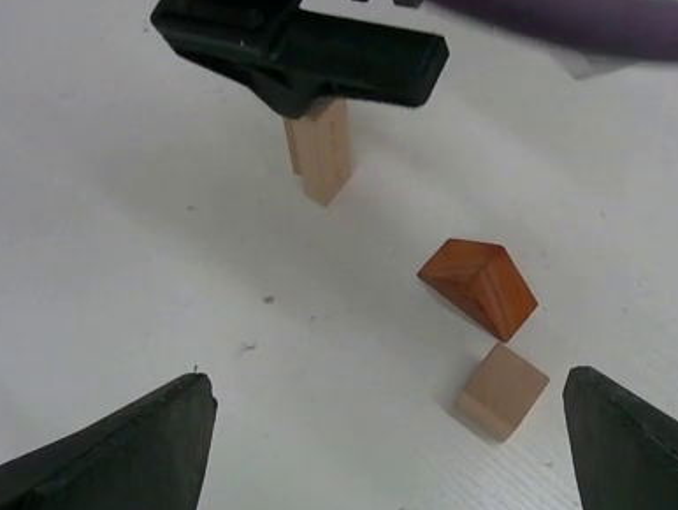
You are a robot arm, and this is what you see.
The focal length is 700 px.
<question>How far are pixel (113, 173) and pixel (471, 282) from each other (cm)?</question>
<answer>20.8 centimeters</answer>
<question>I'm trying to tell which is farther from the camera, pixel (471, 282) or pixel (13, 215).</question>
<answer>Pixel (13, 215)</answer>
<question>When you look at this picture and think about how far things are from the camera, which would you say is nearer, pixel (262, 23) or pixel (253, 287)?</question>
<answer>Pixel (262, 23)</answer>
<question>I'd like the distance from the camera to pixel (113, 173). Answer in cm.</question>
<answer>40.0 centimeters</answer>
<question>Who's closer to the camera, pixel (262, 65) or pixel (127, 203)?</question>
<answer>Pixel (262, 65)</answer>
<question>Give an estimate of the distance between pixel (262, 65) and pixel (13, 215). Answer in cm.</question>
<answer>21.6 centimeters</answer>
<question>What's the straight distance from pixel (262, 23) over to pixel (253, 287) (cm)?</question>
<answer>16.7 centimeters</answer>
